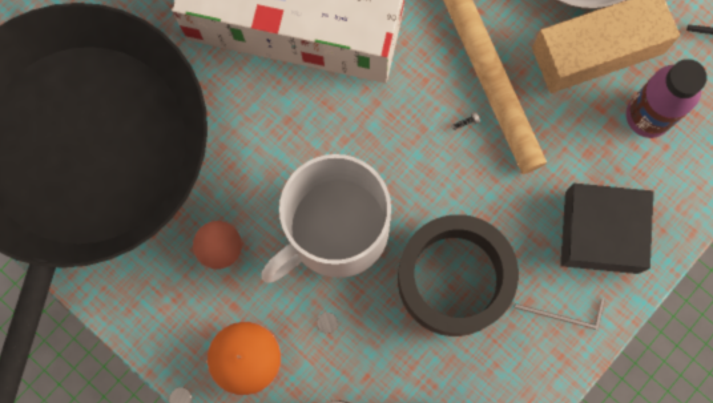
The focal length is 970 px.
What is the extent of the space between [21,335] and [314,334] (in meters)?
0.246

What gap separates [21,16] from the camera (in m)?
0.873

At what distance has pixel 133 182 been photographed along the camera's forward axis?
2.901 feet

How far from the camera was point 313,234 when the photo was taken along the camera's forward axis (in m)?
0.873

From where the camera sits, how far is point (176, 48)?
0.865 m

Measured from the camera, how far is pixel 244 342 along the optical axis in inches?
31.64

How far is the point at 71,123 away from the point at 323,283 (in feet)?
0.908

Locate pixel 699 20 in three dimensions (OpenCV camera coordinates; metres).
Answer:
(0.325, -0.172, 0.911)

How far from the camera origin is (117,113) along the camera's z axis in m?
0.897

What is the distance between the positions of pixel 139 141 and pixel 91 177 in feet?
0.177

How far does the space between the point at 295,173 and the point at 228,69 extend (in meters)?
0.170

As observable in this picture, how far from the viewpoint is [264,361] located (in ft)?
2.638

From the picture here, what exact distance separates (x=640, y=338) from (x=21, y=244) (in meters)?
0.993

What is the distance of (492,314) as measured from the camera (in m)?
0.813

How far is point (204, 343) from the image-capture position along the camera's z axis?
0.859 metres

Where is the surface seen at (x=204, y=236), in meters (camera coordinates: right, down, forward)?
(-0.131, 0.030, 0.837)

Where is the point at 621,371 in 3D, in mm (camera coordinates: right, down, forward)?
(412, 264, 1486)
